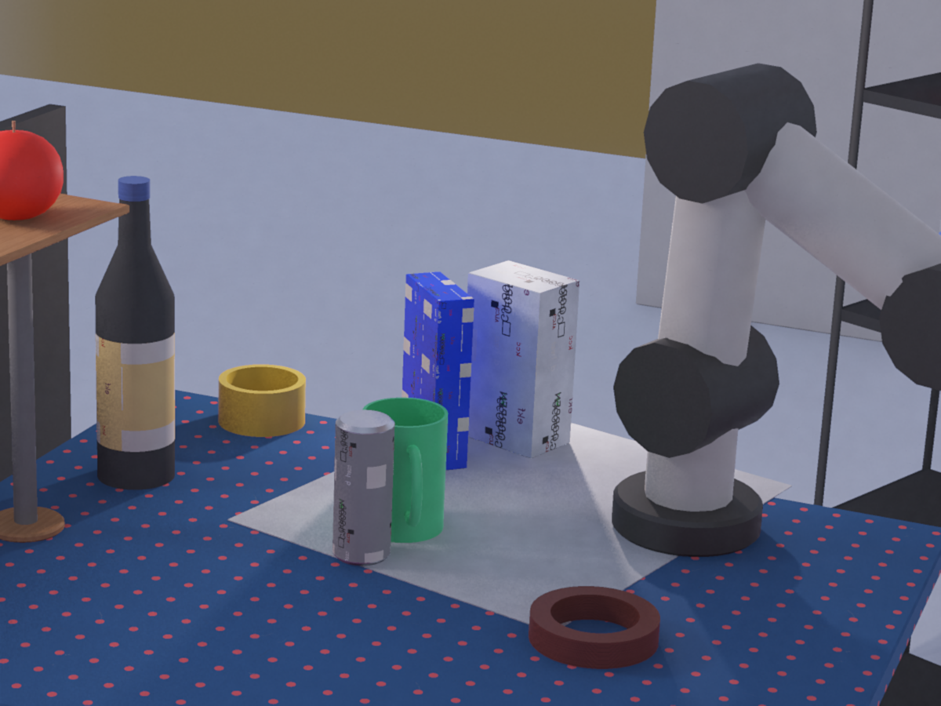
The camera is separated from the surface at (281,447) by 2.3 metres.
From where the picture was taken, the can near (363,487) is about 2.0 metres away.
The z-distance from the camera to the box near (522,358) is 2.3 metres.
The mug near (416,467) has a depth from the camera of 2.0 metres.
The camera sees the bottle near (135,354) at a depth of 2.1 metres.
